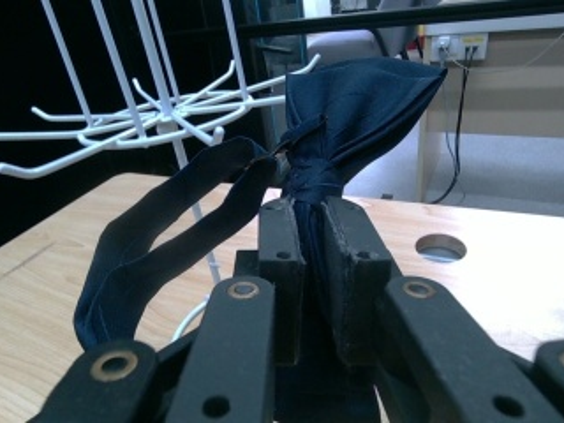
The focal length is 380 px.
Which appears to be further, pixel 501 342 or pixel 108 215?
pixel 108 215

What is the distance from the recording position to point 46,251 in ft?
1.626

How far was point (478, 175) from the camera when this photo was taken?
5.692 ft

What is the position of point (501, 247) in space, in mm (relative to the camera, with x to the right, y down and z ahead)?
(221, 36, 386)

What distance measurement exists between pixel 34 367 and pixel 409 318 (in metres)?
0.382

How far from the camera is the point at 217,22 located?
1.230 metres

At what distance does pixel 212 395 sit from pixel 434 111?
149.6 cm

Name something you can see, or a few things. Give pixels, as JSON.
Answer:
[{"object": "navy bow tie", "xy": [346, 106]}]

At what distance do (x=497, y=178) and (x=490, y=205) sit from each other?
232 millimetres

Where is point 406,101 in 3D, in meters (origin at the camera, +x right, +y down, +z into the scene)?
(0.040, -0.036, 0.124)

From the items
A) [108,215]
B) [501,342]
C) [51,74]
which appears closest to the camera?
[501,342]

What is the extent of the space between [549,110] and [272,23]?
3.052 feet

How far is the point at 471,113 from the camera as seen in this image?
1331 millimetres

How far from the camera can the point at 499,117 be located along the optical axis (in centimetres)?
130.7

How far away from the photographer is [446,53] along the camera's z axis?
1.247 meters

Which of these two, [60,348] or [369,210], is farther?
[369,210]

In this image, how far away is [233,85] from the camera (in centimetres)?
138.5

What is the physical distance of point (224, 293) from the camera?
0.228ft
